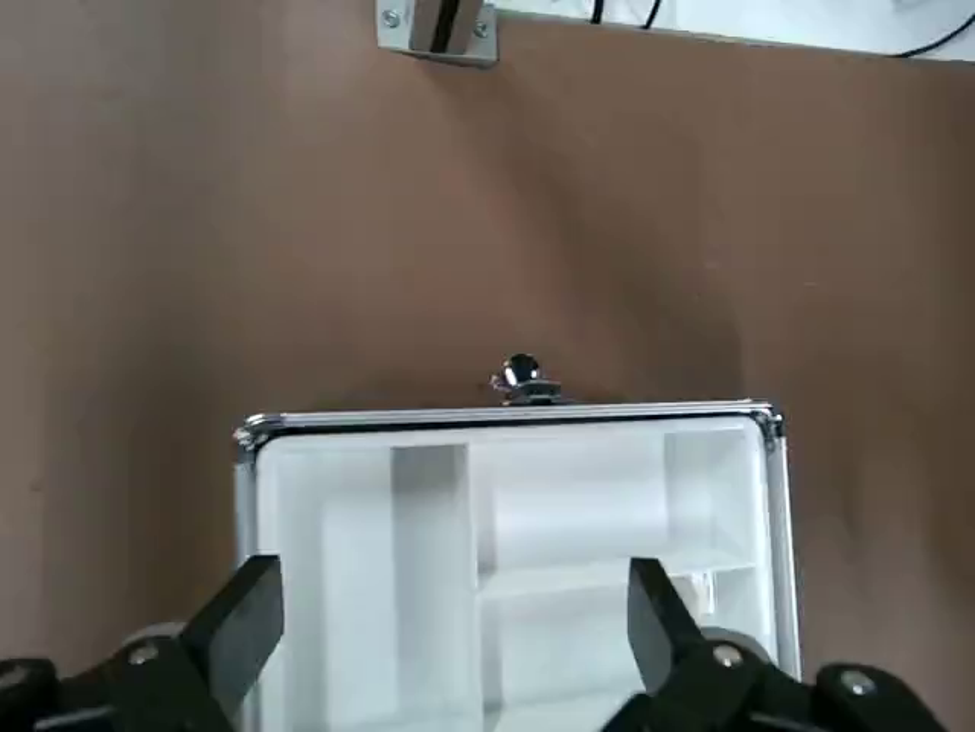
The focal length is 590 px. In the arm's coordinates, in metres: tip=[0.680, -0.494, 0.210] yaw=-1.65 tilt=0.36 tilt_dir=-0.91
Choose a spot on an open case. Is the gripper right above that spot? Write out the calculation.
Open case: pixel (610, 409)
Spot straight below the gripper: (405, 511)
Offset right in the image ≈ 0.087 m
Offset up in the image ≈ 0.047 m
Image right, in the arm's axes = (cos(yaw), sin(yaw)) = (cos(-1.65), sin(-1.65)) = (-0.079, -0.997)
Image up, in the arm's axes = (-sin(yaw), cos(yaw)) = (0.997, -0.079)
Move = offset right × image right + offset up × image up = 0.087 × (-0.079, -0.997) + 0.047 × (0.997, -0.079) = (0.040, -0.090) m
Goal = tip + move = (0.680, -0.494) + (0.040, -0.090) = (0.720, -0.584) m
Length of the move = √(0.040² + (-0.090)²) = 0.098 m
Lined up (within 0.02 m)? 0.098 ≥ 0.02, so no
